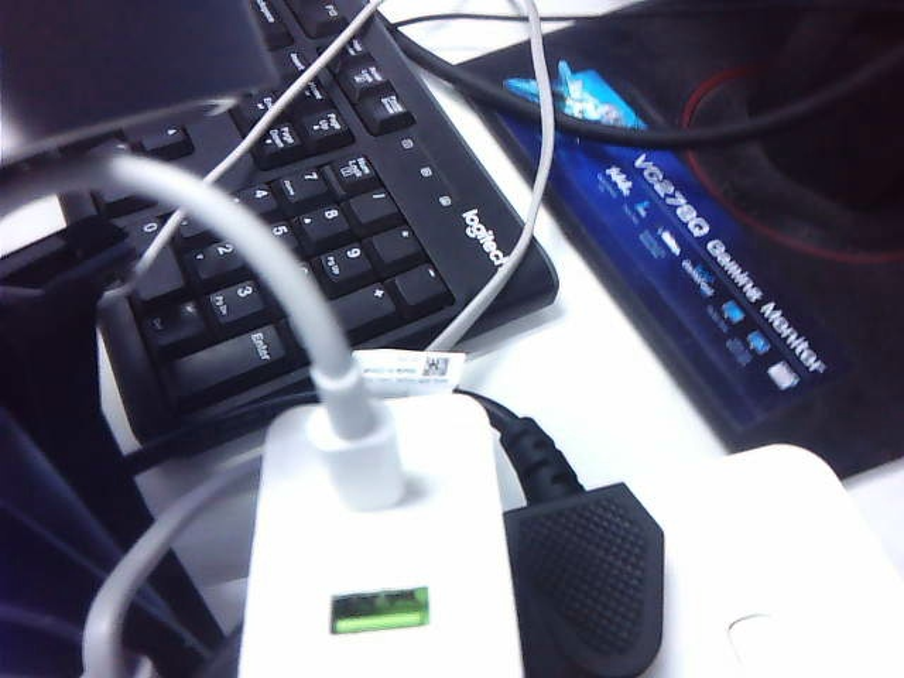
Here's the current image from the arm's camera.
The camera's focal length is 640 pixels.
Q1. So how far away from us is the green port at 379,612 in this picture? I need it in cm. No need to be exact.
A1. 8 centimeters.

